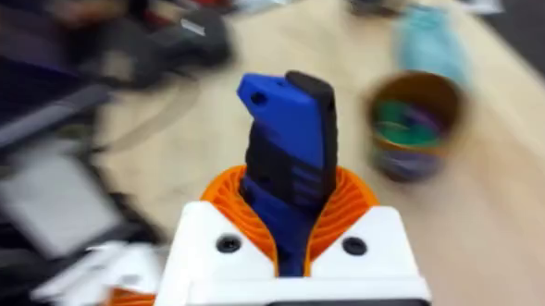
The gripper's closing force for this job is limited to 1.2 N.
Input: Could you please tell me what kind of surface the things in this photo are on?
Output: They are on a light tan surface that looks like a wooden tabletop.
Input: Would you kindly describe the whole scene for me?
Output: A gripper with white and orange fingers is holding a blue and black object in front of a light tan surface. Behind it, out of focus, are a round container with colourful contents and a light blue item. Dark, blurry equipment fills much of the left side.
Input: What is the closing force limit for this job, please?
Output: 1.2 N
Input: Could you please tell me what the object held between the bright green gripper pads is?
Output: The pads are orange, holding a blue and black object.
Input: Of point 347,222 and point 290,284, which lies nearer to the camera? Use a full sentence.
Output: Comparing point 347,222 and point 290,284, the smaller distance from the camera belongs to point 290,284.
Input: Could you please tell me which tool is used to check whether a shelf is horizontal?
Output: A spirit level
Input: From this vantage point, how far off is the bucket at pixel 414,122? [millimeters] Use a full sentence.
Output: The distance from the camera to the bucket at pixel 414,122 is 521 mm.
Input: camera-to-point 405,213 minus camera-to-point at pixel 291,154? [millimeters] Use a full sentence.
Output: The difference in camera distance, point 405,213 minus the point at pixel 291,154, is 319 mm.
